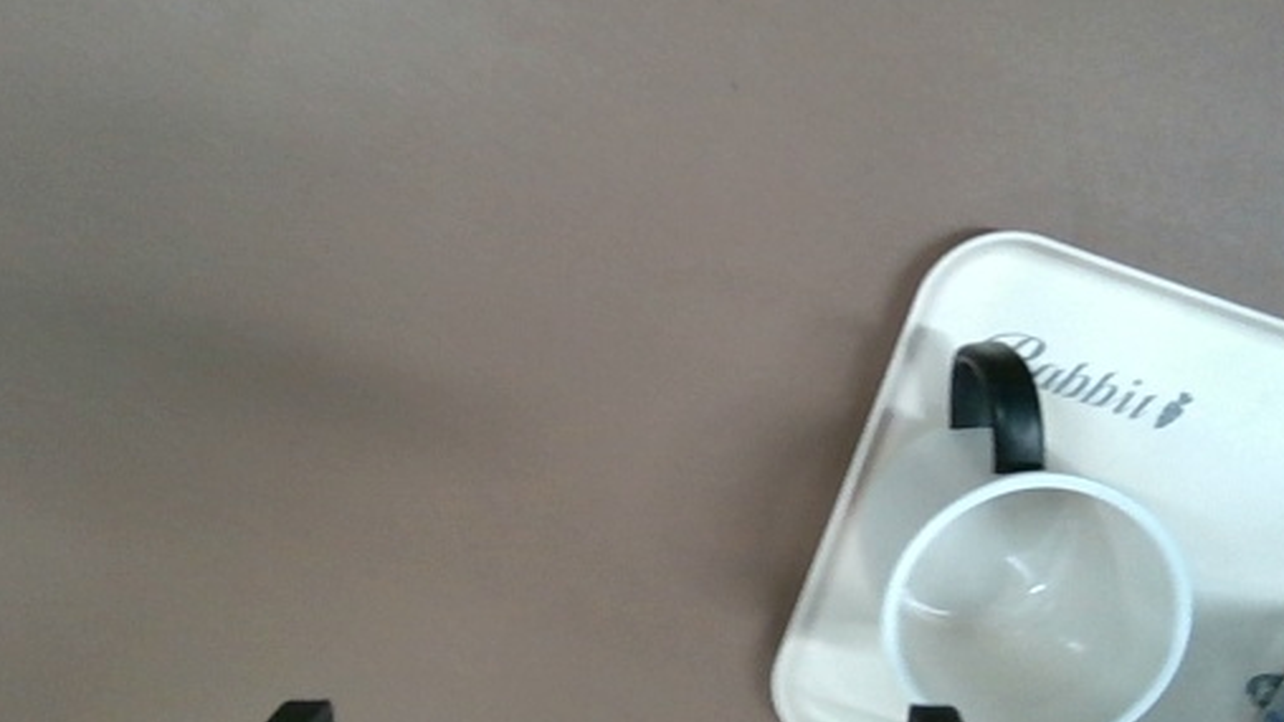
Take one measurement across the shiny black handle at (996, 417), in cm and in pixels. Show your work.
True size ≈ 4.3 cm
Opposite edges: (996, 343), (996, 472)
Apparent size = 472 - 343 = 129 px
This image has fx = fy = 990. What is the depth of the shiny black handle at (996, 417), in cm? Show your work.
Depth = focal length × true size / apparent size = 990 × 4.3 / 129 = 33.0 cm
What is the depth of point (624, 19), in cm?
35.3
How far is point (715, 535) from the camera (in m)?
0.392
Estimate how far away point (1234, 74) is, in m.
0.352
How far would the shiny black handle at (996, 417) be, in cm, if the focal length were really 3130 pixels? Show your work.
Depth = focal length × true size / apparent size = 3130 × 4.3 / 129 = 104.3 cm
